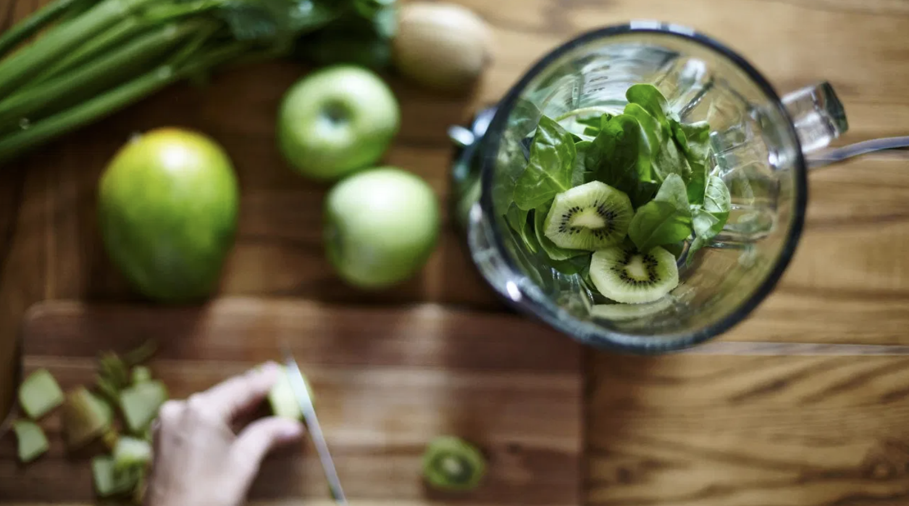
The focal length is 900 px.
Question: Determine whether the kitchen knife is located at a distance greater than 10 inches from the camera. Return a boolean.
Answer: True

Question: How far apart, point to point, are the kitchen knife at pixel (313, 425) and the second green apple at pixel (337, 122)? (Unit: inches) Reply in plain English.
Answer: Somewhere around 7.3 inches.

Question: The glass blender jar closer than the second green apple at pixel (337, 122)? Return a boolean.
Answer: True

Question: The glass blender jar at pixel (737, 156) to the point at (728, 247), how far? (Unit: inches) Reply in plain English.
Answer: Somewhere around 1.8 inches.

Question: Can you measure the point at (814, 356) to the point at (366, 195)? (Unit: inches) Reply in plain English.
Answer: Close to 11.9 inches.

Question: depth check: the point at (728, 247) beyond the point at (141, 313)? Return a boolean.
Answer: False

